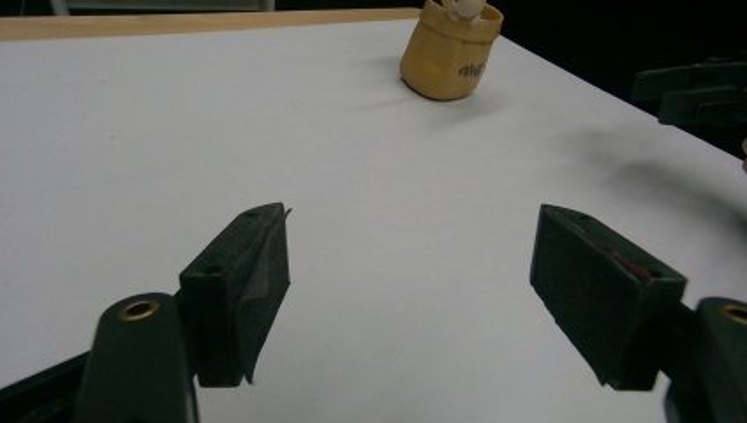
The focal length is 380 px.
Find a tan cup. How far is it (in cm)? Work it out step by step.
Location: (444, 59)
Edge pixels: (412, 32), (485, 63)
Size in the image = √((485 - 412)² + (63 - 32)²) = 79 px
Physical size ≈ 7.6 cm
Depth = focal length · physical size / size in the image = 380 · 7.6 / 79 = 36.6 cm
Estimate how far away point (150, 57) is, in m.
0.320
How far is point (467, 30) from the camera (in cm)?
33.2
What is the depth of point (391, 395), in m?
0.164
